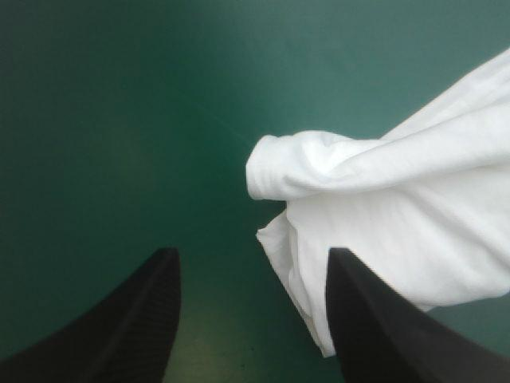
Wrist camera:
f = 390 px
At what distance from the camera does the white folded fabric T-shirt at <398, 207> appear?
26.5 cm.
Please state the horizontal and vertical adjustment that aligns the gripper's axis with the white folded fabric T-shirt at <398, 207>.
Right by 9.8 cm; down by 4.4 cm.
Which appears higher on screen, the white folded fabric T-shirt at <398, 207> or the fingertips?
The white folded fabric T-shirt at <398, 207>.
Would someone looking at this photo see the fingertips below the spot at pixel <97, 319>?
No.
